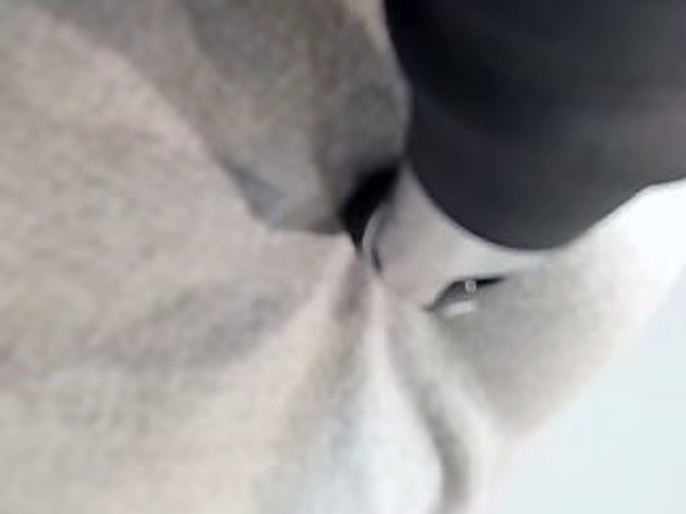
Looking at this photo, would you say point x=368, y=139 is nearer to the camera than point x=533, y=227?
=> nope
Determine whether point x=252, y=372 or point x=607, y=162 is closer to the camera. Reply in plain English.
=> Going with point x=607, y=162.
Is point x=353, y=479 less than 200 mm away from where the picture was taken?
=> yep
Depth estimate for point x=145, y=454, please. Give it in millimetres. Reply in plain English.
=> It's roughly 82 mm from the lens.
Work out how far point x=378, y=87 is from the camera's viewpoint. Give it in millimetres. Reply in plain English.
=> The depth is 94 mm.
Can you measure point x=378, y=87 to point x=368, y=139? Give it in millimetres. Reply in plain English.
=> Around 8 mm, point to point.
